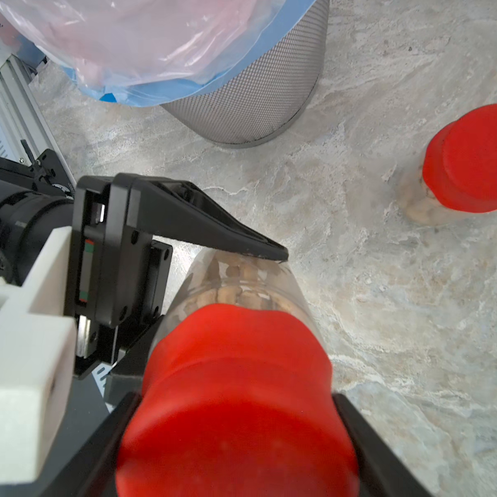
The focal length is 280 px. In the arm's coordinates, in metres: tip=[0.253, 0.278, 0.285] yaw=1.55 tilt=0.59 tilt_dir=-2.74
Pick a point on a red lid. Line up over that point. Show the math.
Red lid: pixel (490, 154)
Going straight down, the gripper lands at: (241, 407)
Offset right in the image: about 0.145 m
Offset up in the image: about 0.122 m
Image right, in the arm's axes = (cos(yaw), sin(yaw)) = (cos(1.55), sin(1.55)) = (0.021, 1.000)
Image up, in the arm's axes = (-sin(yaw), cos(yaw)) = (-1.000, 0.021)
Move = offset right * image right + offset up * image up = 0.145 * (0.021, 1.000) + 0.122 * (-1.000, 0.021) = (-0.119, 0.148) m
New position = tip + move = (0.253, 0.278) + (-0.119, 0.148) = (0.134, 0.426) m
Length of the move = sqrt((-0.119)^2 + 0.148^2) = 0.190 m
Lined up to begin with (within 0.02 m)? 0.190 >= 0.02, so no
